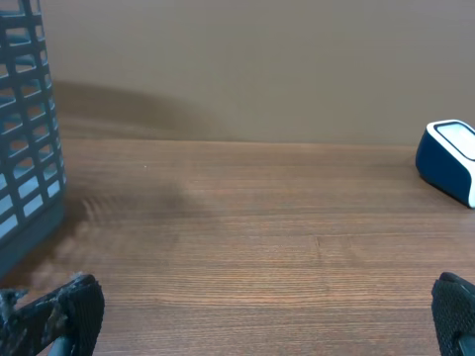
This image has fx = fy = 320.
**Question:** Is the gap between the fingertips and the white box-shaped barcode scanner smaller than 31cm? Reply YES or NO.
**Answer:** NO

